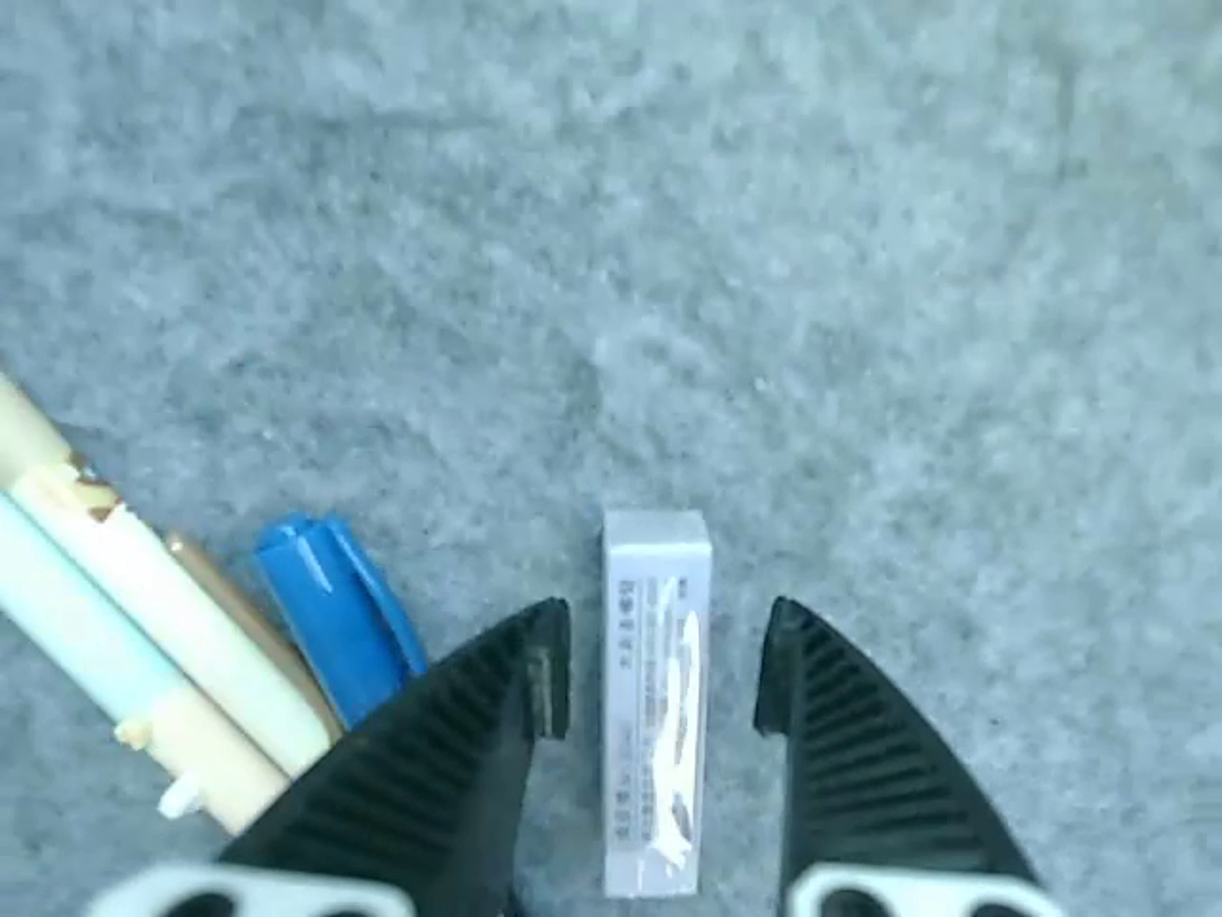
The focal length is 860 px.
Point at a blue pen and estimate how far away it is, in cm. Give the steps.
Pixel: (344, 621)
Edge pixels: (292, 636), (386, 581)
Size in pixels = √((386 − 292)² + (636 − 581)²) = 109 px
Physical size ≈ 1.7 cm
Distance = focal length × physical size / size in pixels = 860 × 1.7 / 109 = 13.4 cm
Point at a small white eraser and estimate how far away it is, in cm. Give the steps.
Pixel: (655, 736)
Edge pixels: (601, 702), (704, 704)
Size in pixels = √((704 − 601)² + (704 − 702)²) = 103 px
Physical size ≈ 1.6 cm
Distance = focal length × physical size / size in pixels = 860 × 1.6 / 103 = 13.4 cm
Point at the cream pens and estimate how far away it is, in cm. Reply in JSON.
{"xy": [134, 610], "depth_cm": 13.4}
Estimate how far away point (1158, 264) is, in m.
0.128
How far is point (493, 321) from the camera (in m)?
0.129
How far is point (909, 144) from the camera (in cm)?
12.4
